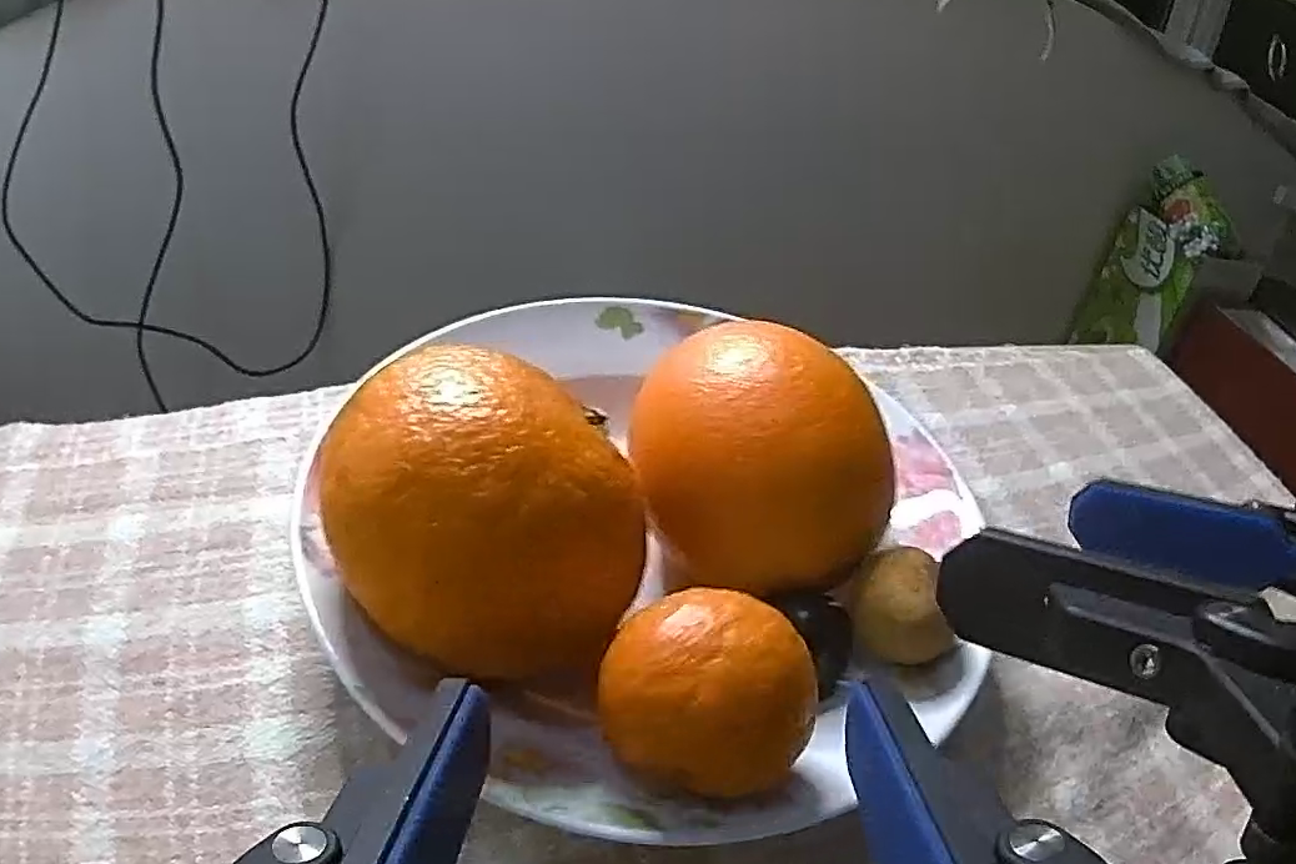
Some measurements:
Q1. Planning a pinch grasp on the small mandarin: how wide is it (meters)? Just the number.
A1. 0.039

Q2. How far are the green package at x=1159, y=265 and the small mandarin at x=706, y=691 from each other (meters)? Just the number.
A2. 0.833

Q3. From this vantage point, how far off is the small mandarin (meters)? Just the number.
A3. 0.124

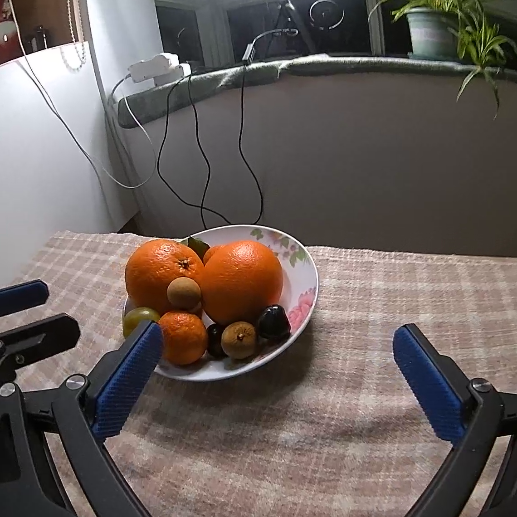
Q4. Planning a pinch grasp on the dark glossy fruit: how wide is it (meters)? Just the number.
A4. 0.022

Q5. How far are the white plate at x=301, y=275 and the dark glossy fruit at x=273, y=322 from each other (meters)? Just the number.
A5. 0.065

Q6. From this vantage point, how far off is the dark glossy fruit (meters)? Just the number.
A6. 0.185

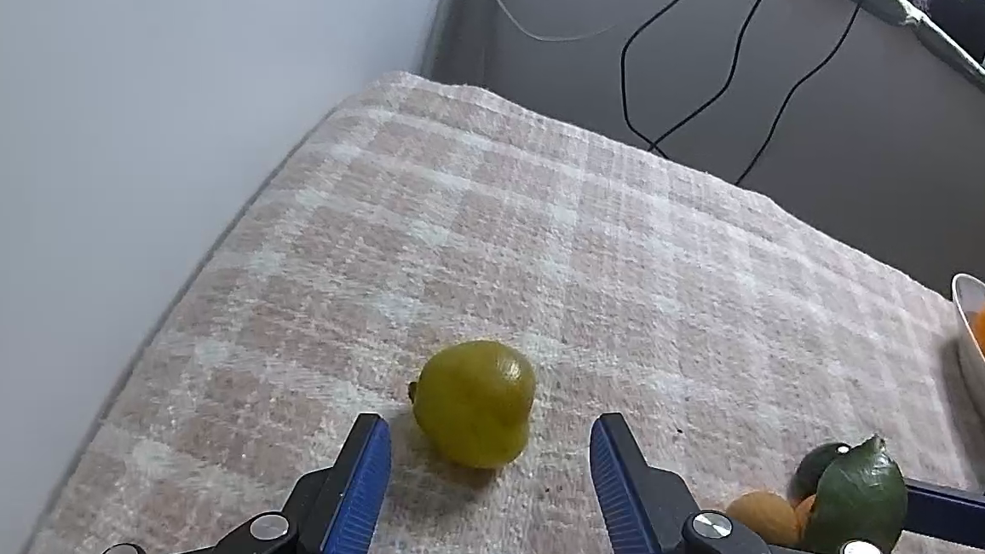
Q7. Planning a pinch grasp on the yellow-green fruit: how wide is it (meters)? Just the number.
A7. 0.032

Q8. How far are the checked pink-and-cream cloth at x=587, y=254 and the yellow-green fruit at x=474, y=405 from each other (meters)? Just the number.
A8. 0.107

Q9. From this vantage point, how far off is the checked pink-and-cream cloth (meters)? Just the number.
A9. 0.216

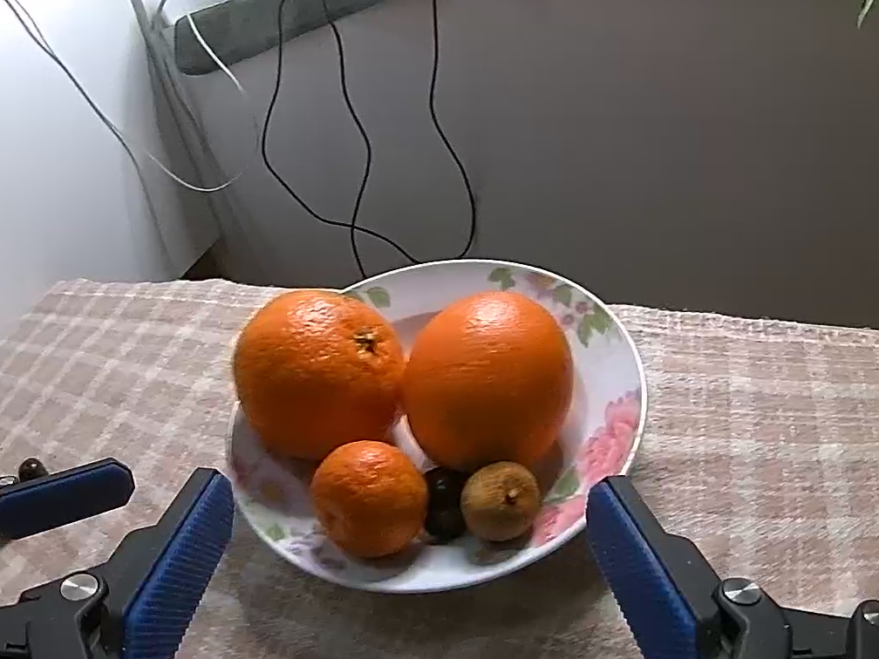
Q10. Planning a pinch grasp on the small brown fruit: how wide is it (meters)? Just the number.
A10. 0.026

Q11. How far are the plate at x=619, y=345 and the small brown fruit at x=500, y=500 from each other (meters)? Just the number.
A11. 0.095

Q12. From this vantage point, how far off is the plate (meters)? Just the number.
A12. 0.216

